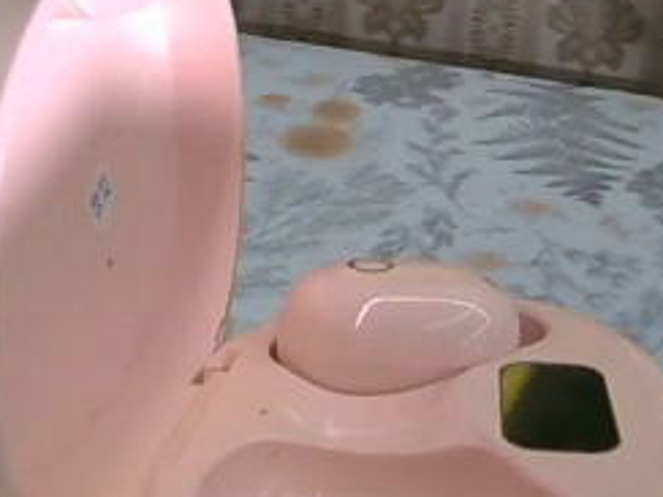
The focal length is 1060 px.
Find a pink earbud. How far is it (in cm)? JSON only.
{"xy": [365, 327], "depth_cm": 8.6}
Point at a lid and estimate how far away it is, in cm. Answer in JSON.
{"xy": [39, 218], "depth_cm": 6.6}
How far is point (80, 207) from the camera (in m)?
0.074
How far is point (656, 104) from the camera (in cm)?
67.9
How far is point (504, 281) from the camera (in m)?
0.487
